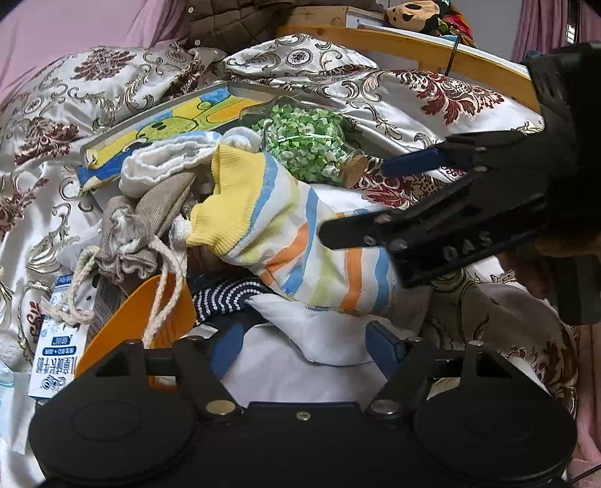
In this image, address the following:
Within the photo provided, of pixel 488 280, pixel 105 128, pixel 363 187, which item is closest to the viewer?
pixel 488 280

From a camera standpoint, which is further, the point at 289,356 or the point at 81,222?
the point at 81,222

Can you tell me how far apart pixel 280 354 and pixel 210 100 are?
0.552 meters

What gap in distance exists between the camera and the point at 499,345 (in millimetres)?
180

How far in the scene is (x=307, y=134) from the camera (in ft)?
1.007

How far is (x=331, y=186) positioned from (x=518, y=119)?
0.338m

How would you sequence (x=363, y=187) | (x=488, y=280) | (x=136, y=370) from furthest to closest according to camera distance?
(x=363, y=187) → (x=488, y=280) → (x=136, y=370)

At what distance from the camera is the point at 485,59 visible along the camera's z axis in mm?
350

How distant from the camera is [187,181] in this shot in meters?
0.197

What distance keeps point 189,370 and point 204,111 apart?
0.532 meters

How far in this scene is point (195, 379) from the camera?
0.227 feet

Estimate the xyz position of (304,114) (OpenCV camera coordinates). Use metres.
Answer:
(0.001, -0.183, 0.324)

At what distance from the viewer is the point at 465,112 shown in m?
0.351

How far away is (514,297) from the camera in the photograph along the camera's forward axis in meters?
0.200

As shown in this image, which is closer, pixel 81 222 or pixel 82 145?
pixel 81 222

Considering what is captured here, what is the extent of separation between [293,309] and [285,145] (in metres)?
0.207

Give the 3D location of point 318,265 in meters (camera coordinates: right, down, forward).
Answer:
(0.010, 0.005, 0.201)

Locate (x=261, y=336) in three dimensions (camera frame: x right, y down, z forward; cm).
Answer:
(-2.7, 4.9, 17.1)

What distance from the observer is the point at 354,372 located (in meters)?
0.161

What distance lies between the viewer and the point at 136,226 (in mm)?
143

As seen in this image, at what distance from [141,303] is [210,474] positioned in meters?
0.128

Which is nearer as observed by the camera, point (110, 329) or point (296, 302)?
point (110, 329)

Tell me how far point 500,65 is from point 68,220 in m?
0.740
